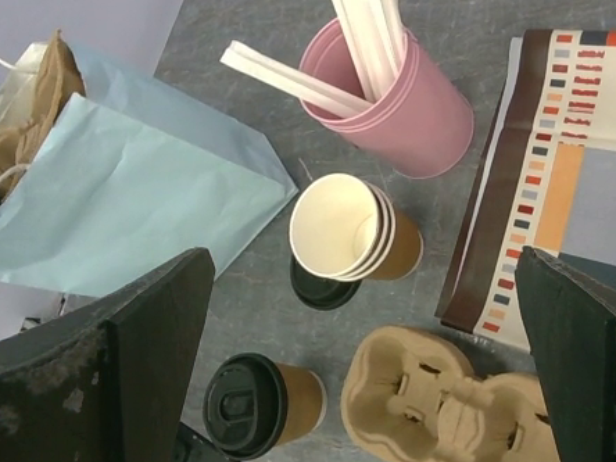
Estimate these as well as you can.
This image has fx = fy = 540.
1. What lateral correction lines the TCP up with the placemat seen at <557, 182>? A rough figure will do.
Right: 172 millimetres
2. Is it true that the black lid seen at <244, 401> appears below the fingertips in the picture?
Yes
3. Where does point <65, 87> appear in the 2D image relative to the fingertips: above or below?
Above
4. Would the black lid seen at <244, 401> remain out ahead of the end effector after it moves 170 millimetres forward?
No
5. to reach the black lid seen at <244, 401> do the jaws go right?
No
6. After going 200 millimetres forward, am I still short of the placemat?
Yes
